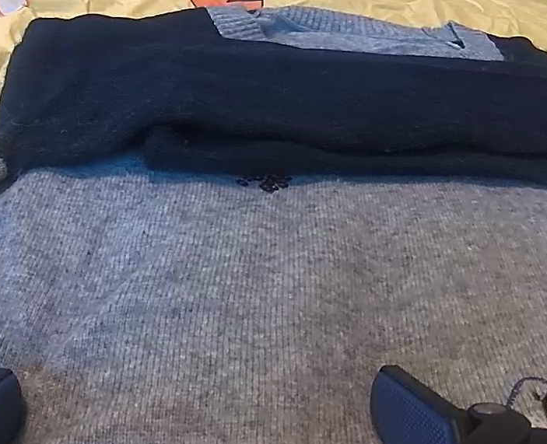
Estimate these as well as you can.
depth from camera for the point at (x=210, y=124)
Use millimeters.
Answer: Around 219 mm.
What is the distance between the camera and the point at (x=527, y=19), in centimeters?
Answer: Around 47.8 cm.
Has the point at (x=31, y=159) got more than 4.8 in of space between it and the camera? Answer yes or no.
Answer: Yes.
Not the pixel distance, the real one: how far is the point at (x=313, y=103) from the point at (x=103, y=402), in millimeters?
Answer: Around 164 mm.
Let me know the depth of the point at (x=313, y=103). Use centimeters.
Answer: Around 25.4 cm.
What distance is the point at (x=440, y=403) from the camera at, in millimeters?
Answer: Around 110 mm.
